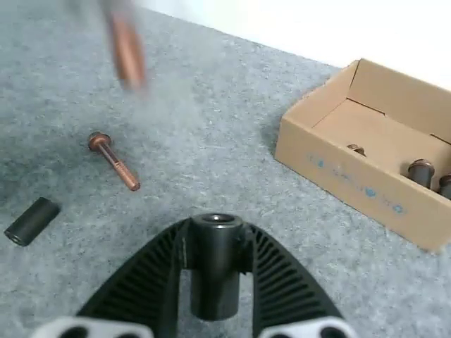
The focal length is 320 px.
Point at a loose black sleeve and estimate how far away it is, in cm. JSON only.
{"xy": [32, 220], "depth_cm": 23.3}
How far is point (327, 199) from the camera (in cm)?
27.5
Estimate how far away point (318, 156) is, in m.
0.265
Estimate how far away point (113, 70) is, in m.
0.408
